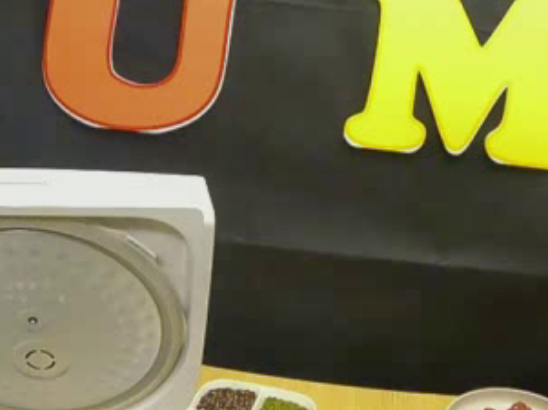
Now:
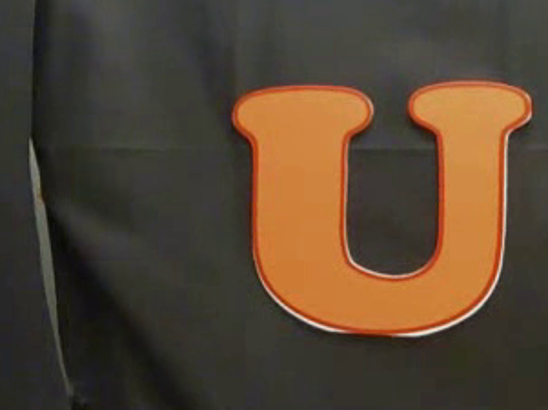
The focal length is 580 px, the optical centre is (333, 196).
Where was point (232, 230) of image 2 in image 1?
[29, 51]
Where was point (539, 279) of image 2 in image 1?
[254, 98]
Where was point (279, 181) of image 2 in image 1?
[67, 11]
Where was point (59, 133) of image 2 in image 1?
out of view
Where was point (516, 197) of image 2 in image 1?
[239, 33]
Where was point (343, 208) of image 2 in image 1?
[111, 33]
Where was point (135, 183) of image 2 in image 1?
out of view
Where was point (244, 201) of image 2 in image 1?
[41, 29]
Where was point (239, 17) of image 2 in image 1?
out of view
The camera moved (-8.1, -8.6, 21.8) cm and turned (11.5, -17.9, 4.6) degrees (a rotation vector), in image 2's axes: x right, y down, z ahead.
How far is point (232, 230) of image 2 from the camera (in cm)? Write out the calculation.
Same point in image 1: (29, 51)
Lens distortion: too large to triangulate
Estimated depth ≈ 60.0 cm
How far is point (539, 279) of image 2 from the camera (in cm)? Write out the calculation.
Same point in image 1: (254, 98)
Lens distortion: too large to triangulate
Estimated depth ≈ 52.9 cm
